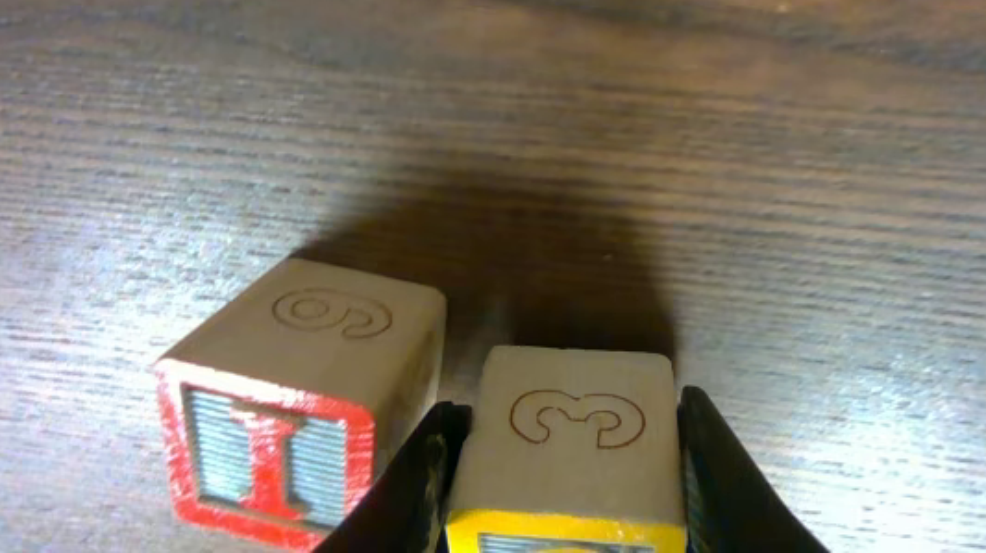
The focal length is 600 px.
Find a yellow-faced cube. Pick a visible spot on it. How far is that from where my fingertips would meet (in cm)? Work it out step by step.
Where the fingertips would meet: at (549, 433), depth ≈ 9.5 cm
Yellow-faced cube: at (568, 485), depth ≈ 7.6 cm
Ahead = object depth - fingertip depth = 7.6 - 9.5 = -1.9 cm
Right of the fingertips ≈ 0.3 cm
Down from the fingertips ≈ 0.0 cm
Distance = √(ahead² + right² + down²) = √((-1.9)² + 0.3² + 0.0²) = 1.9 cm
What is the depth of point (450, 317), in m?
0.104
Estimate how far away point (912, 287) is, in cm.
9.0
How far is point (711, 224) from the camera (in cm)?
9.1
